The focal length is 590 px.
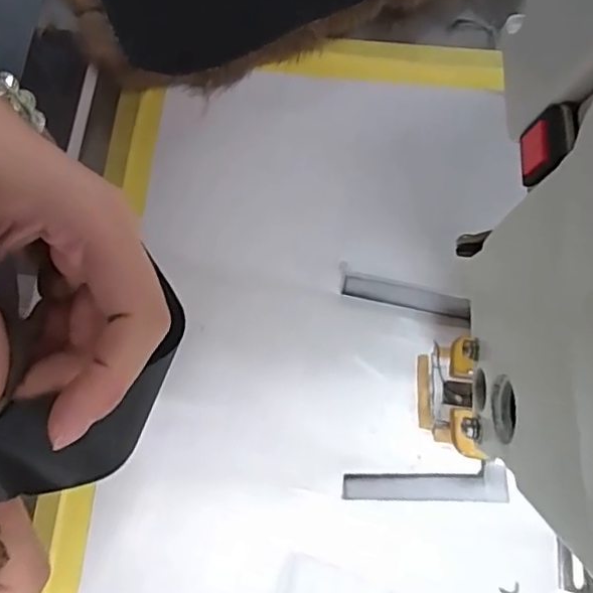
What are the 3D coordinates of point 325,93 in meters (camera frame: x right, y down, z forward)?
(0.016, -0.111, 0.306)

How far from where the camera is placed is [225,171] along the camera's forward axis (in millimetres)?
295

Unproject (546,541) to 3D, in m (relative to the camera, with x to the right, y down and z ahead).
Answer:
(0.105, 0.099, 0.283)

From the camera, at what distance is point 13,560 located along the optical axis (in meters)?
0.192

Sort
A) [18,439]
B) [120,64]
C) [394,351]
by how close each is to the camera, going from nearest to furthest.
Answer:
1. [18,439]
2. [120,64]
3. [394,351]

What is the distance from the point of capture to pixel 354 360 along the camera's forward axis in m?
0.288

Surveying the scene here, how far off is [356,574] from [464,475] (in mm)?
62

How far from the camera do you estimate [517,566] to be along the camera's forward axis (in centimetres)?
28.2

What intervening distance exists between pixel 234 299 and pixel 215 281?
0.041 feet

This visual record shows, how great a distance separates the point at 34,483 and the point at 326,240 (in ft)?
0.554

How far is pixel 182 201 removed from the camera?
290 mm

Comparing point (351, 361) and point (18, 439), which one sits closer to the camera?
point (18, 439)

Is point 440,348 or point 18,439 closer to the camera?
point 18,439

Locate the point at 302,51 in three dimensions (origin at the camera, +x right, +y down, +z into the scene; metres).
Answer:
(0.004, -0.133, 0.300)

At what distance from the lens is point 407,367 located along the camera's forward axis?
29.1 cm

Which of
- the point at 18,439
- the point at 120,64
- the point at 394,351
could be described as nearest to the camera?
the point at 18,439

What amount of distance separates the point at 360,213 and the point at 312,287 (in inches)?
1.76

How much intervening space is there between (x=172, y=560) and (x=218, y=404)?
0.214ft

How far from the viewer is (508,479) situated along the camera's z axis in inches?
11.16

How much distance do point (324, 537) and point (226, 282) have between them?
0.385 ft

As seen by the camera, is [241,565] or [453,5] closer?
[241,565]

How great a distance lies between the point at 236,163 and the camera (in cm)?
29.6

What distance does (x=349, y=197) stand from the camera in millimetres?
298
